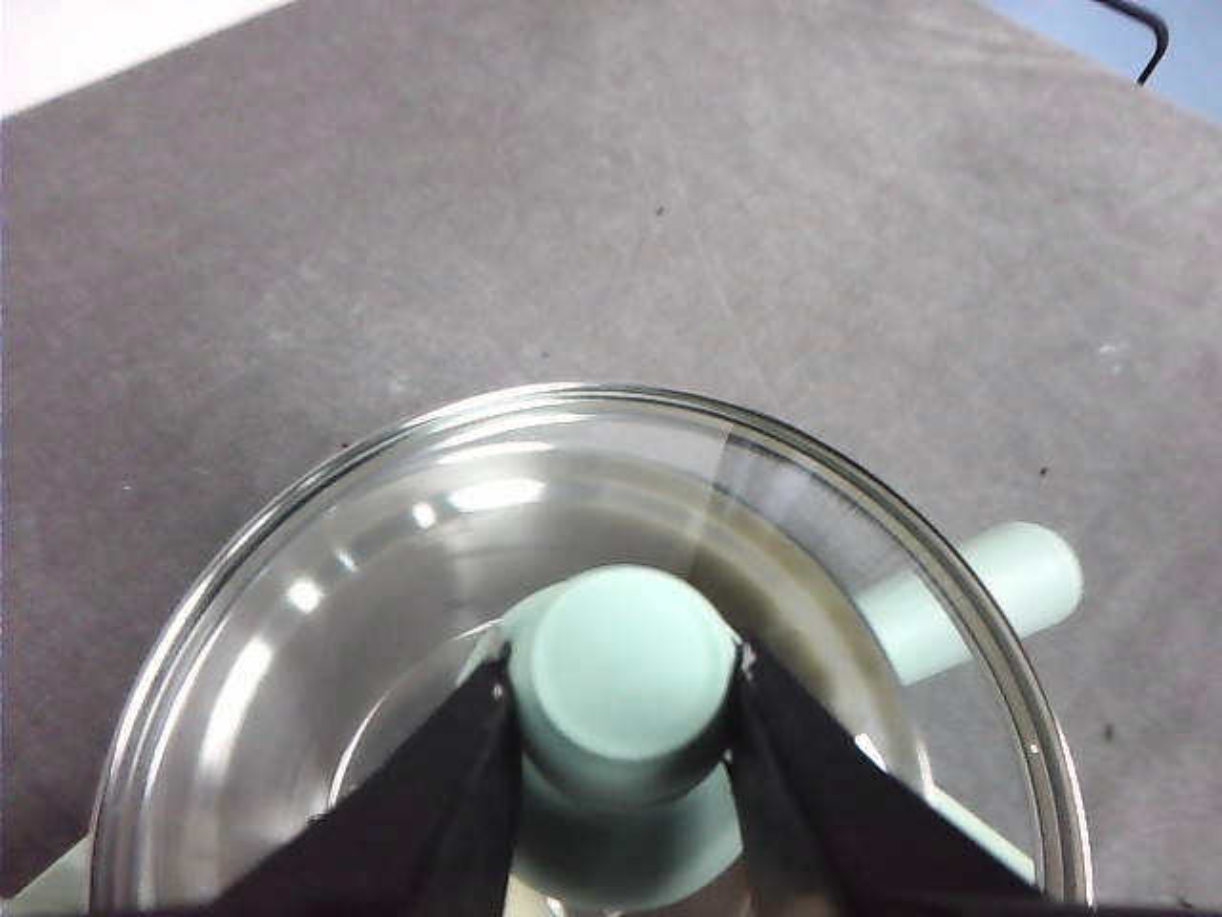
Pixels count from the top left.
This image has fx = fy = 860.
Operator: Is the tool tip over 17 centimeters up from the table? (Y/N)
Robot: Y.
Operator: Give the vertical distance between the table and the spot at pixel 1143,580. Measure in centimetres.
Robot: About 0.0 centimeters.
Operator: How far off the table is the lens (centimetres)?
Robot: About 32.6 centimeters.
